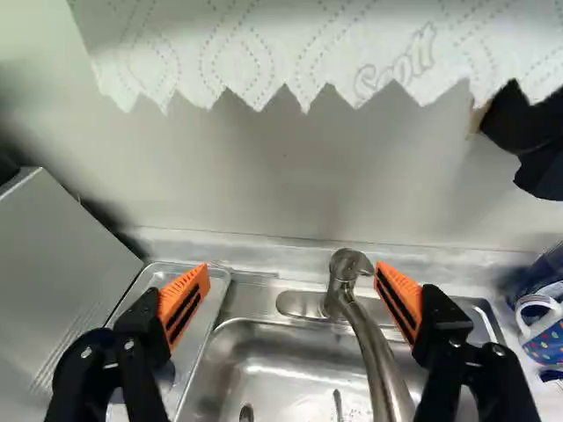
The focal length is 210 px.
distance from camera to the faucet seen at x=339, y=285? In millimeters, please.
339 millimeters

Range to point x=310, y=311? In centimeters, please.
44.3 centimeters

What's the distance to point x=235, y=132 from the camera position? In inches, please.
12.1 inches

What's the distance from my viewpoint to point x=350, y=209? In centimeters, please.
38.7 centimeters

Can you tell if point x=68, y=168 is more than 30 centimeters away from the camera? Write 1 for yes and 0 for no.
1

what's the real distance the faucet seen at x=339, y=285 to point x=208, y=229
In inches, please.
12.9 inches

